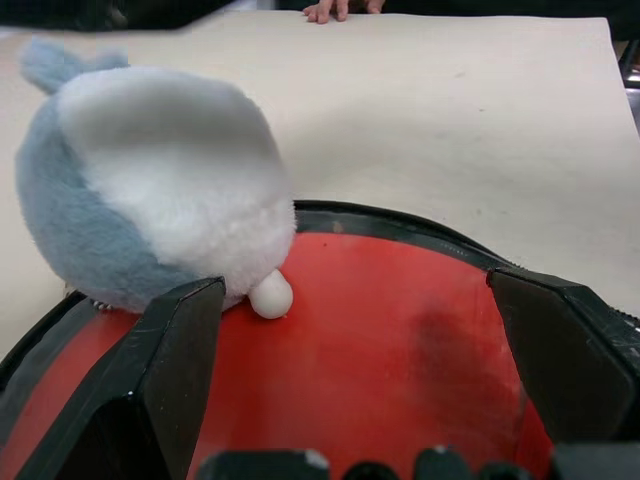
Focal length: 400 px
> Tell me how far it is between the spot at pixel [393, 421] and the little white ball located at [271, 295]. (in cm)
My estimate is 5.2 cm.
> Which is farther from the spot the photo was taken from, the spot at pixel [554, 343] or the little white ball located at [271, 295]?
My answer is the little white ball located at [271, 295].
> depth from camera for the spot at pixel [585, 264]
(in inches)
Roughly 6.6 in.
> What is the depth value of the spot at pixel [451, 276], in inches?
Depth: 5.7 in.
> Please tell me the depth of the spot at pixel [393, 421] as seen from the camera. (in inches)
Roughly 4.0 in.
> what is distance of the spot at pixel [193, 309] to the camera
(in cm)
It's 8.2 cm away.
